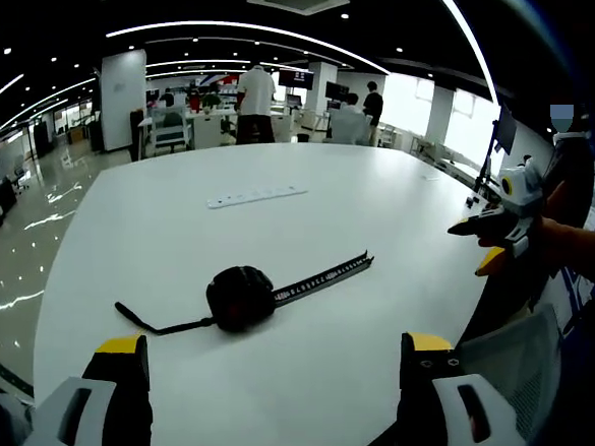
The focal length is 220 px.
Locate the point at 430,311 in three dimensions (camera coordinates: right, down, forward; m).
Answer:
(0.254, 0.162, 0.328)

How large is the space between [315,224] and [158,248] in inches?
14.03

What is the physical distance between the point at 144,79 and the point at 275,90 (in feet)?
12.808

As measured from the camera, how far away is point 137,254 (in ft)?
1.115

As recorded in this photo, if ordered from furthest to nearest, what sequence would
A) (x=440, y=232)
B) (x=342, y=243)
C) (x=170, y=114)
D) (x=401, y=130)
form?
(x=401, y=130) > (x=170, y=114) > (x=440, y=232) > (x=342, y=243)

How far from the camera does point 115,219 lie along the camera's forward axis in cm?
41.2

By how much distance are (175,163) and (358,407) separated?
95.5cm

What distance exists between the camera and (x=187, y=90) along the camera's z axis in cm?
497.3

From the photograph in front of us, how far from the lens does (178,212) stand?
477mm

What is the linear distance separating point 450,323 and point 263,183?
0.628 m

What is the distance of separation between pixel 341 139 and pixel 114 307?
1.701 m

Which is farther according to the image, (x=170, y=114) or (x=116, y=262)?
(x=170, y=114)

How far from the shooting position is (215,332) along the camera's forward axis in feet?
0.836

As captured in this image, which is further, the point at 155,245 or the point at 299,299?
the point at 155,245

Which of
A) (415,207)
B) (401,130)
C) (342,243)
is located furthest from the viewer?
(401,130)

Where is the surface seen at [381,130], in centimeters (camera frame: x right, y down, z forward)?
(233.6, -253.8, 524.6)

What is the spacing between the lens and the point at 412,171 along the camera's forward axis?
1.189 metres

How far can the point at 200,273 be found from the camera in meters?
0.337

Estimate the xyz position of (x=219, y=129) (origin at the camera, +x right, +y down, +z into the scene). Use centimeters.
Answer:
(-118.7, -146.0, 297.7)

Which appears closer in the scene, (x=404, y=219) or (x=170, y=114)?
(x=404, y=219)

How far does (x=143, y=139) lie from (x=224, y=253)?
353.3 centimetres

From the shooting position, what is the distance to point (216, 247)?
1.306 ft

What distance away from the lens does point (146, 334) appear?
0.722 ft
